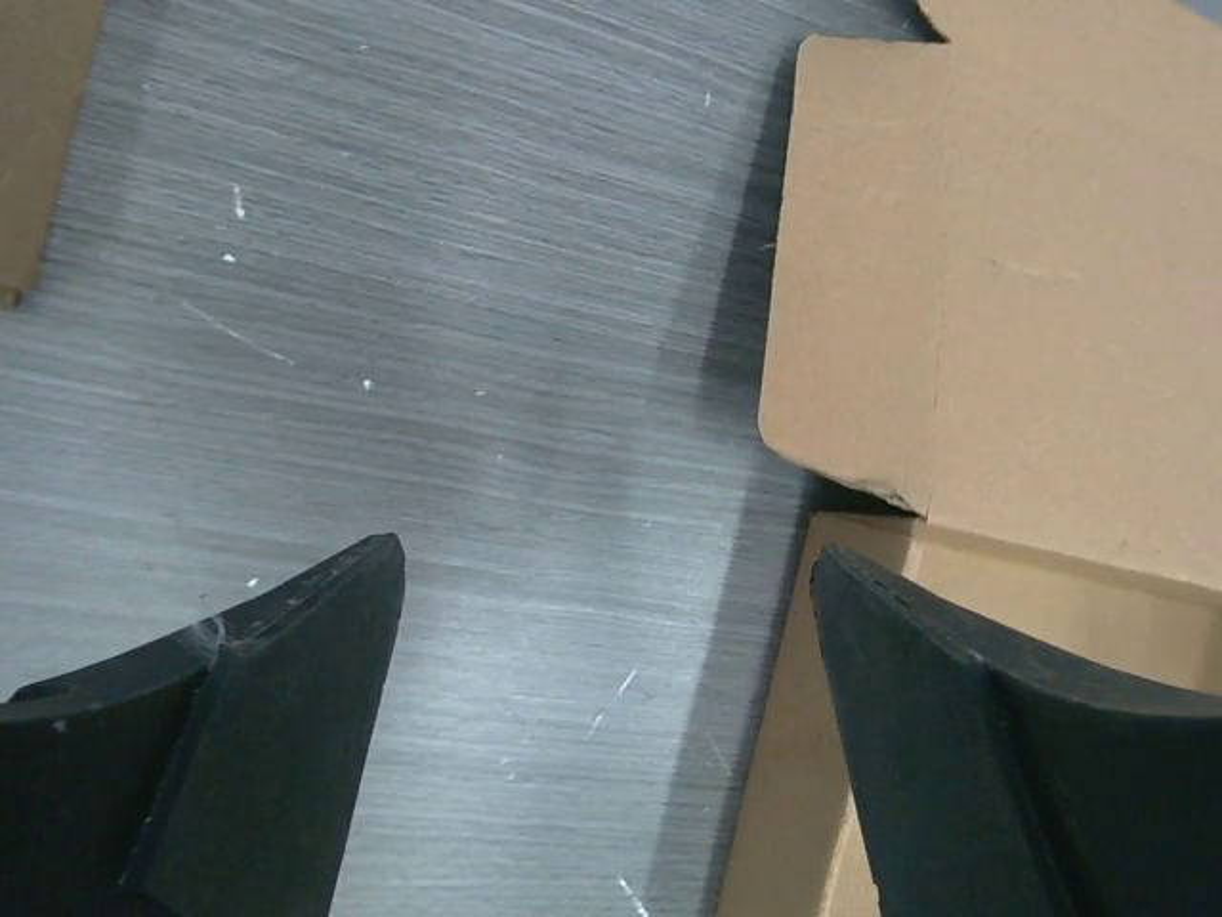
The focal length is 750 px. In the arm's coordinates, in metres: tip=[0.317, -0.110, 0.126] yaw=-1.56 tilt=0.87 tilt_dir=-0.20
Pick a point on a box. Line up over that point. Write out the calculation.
Box: pixel (995, 358)
Going straight down, the gripper lands at: (526, 499)
Gap right in the picture ≈ 0.151 m
Gap up in the picture ≈ 0.049 m
Picture right, in the arm's axes = (cos(yaw), sin(yaw)) = (cos(-1.56), sin(-1.56)) = (0.011, -1.000)
Picture up, in the arm's axes = (-sin(yaw), cos(yaw)) = (1.000, 0.011)
Move = gap right × picture right + gap up × picture up = 0.151 × (0.011, -1.000) + 0.049 × (1.000, 0.011) = (0.051, -0.150) m
Target = tip + move = (0.317, -0.110) + (0.051, -0.150) = (0.368, -0.260) m
Length of the move = √(0.051² + (-0.150)²) = 0.158 m
Lined up before moving (within 0.02 m)? 0.158 ≥ 0.02, so no
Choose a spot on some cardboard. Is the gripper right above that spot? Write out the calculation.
Cardboard: pixel (48, 37)
Going straight down, the gripper lands at: (526, 499)
Gap right in the picture ≈ -0.135 m
Gap up in the picture ≈ 0.130 m
Picture right, in the arm's axes = (cos(yaw), sin(yaw)) = (cos(-1.56), sin(-1.56)) = (0.011, -1.000)
Picture up, in the arm's axes = (-sin(yaw), cos(yaw)) = (1.000, 0.011)
Move = gap right × picture right + gap up × picture up = -0.135 × (0.011, -1.000) + 0.130 × (1.000, 0.011) = (0.129, 0.136) m
Target = tip + move = (0.317, -0.110) + (0.129, 0.136) = (0.446, 0.026) m
Length of the move = √(0.129² + 0.136²) = 0.187 m
Lined up (within 0.02 m)? 0.187 ≥ 0.02, so no
